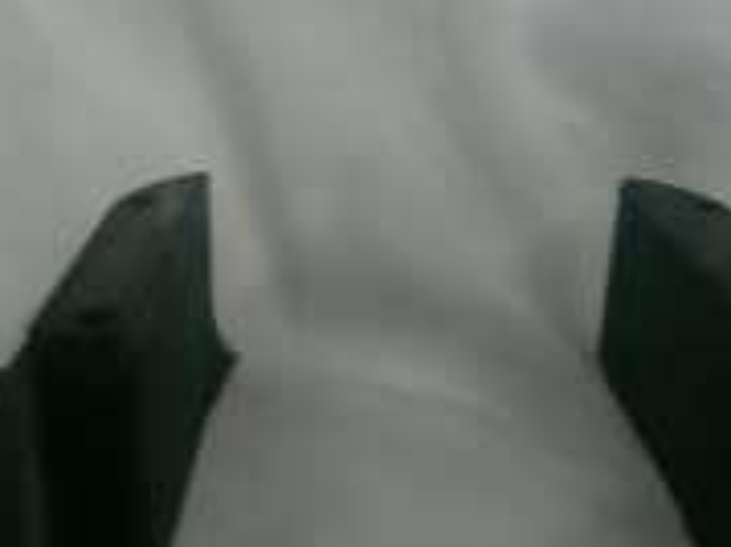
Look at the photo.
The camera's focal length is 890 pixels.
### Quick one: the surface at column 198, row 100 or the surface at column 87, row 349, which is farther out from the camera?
the surface at column 198, row 100

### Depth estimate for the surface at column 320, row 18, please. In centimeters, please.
16.2 cm

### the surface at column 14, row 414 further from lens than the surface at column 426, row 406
no

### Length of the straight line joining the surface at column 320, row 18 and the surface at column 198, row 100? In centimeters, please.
2.8 cm

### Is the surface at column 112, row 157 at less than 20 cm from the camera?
yes

